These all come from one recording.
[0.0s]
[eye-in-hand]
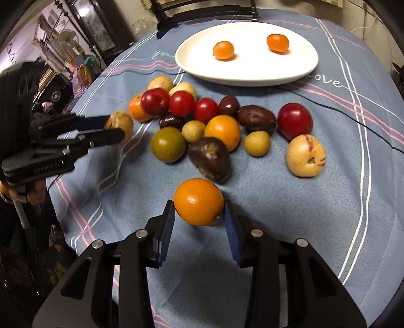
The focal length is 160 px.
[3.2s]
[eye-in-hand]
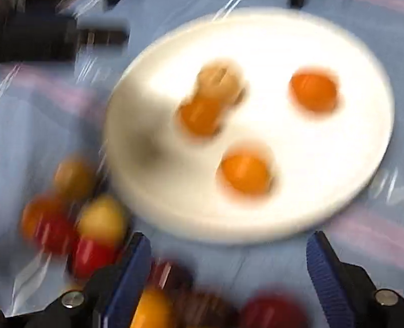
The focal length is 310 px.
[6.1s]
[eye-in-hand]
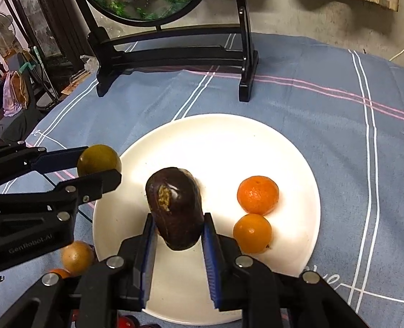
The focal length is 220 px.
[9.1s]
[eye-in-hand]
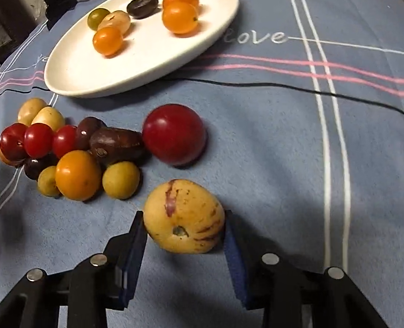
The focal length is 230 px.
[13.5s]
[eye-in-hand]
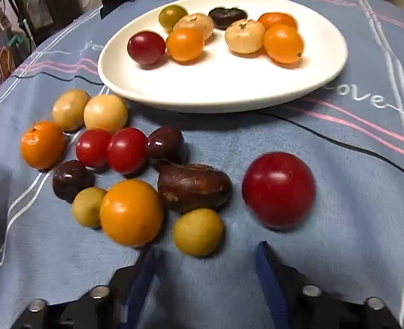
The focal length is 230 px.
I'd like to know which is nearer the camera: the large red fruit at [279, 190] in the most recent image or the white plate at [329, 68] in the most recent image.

the large red fruit

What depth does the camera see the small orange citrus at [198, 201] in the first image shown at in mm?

104 millimetres

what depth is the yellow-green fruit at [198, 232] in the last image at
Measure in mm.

110 millimetres

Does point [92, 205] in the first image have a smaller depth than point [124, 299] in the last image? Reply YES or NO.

NO

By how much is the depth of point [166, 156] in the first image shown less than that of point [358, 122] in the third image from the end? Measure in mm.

111 millimetres

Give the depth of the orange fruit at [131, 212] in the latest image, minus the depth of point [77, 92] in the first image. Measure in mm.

-1321 millimetres

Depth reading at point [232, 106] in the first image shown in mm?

157 millimetres

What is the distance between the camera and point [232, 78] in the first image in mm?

161 millimetres

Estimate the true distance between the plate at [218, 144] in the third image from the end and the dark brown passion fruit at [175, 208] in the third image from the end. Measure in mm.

208 millimetres

